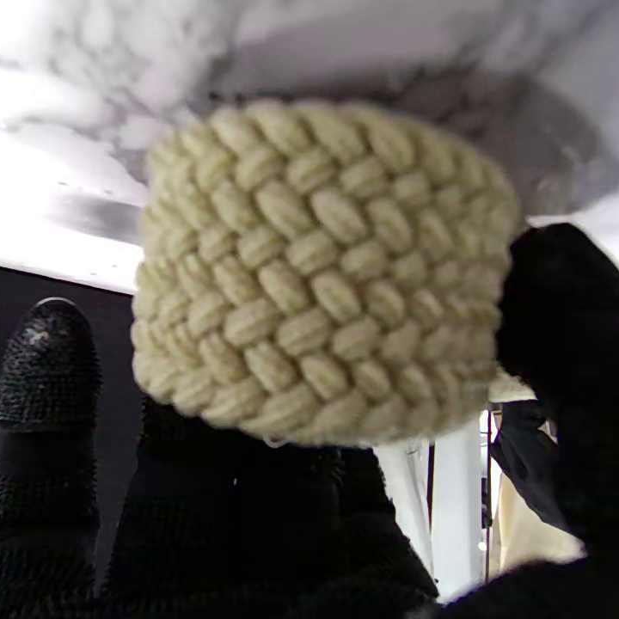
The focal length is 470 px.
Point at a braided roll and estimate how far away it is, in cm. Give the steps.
Position in the image: (332, 217)
Edges: (306, 443), (343, 106)
Span in pixels = √((343 − 306)² + (443 − 106)²) = 339 px
Actual span ≈ 4.3 cm
Depth = focal length × actual span / span in pixels = 470 × 4.3 / 339 = 6.0 cm
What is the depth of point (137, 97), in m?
0.06
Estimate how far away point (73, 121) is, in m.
0.07
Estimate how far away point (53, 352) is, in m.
0.10
